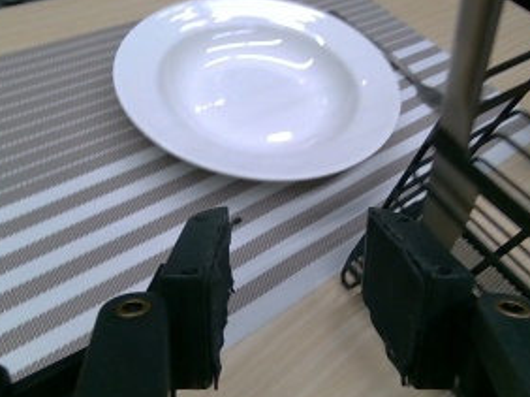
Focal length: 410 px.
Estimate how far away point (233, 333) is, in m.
0.225
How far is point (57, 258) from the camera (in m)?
0.236
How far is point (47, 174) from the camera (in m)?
0.268
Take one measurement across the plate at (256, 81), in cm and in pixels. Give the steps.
Actual span ≈ 20.5 cm
Edge pixels: (115, 88), (397, 88)
Span in the image = 397 − 115 = 282 px
